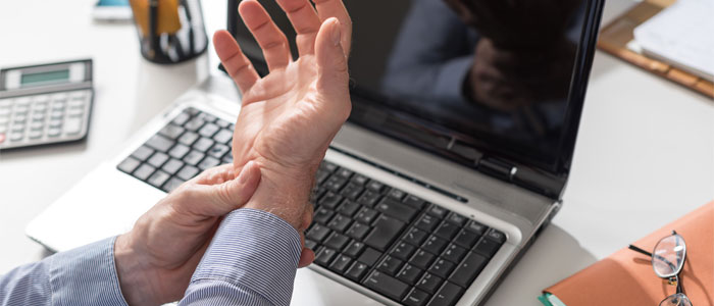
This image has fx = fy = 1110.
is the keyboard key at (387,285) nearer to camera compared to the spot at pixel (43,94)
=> Yes.
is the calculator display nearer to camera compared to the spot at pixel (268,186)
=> No.
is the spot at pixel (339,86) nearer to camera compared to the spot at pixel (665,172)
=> Yes.
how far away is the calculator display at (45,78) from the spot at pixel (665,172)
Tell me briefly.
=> Best guess: 61.8 cm.
